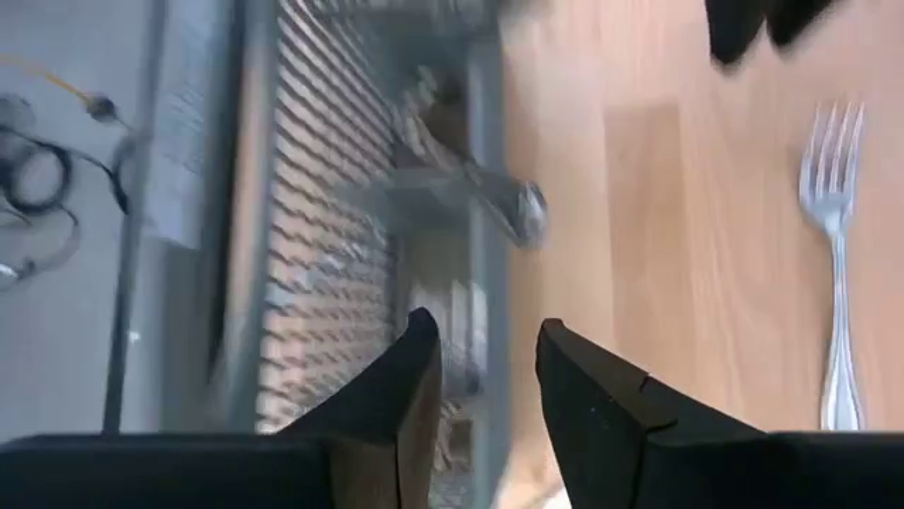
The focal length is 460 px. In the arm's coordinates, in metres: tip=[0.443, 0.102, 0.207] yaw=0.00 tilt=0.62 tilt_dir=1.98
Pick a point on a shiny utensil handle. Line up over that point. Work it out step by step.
Shiny utensil handle: pixel (842, 412)
Spot straight below the gripper: (558, 351)
Gap right in the image: about 0.154 m
Gap up in the image: about -0.034 m
Image right, in the arm's axes = (cos(yaw), sin(yaw)) = (cos(0.00), sin(0.00)) = (1.000, 0.000)
Image up, in the arm's axes = (-sin(yaw), cos(yaw)) = (0.000, 1.000)
Move = gap right * image right + gap up * image up = 0.154 * (1.000, 0.000) + (-0.034) * (0.000, 1.000) = (0.154, -0.034) m
Target = tip + move = (0.443, 0.102) + (0.154, -0.034) = (0.597, 0.068) m
Distance to move = sqrt(0.154^2 + (-0.034)^2) = 0.158 m
Lined up to begin with (within 0.02 m)? 0.158 >= 0.02, so no
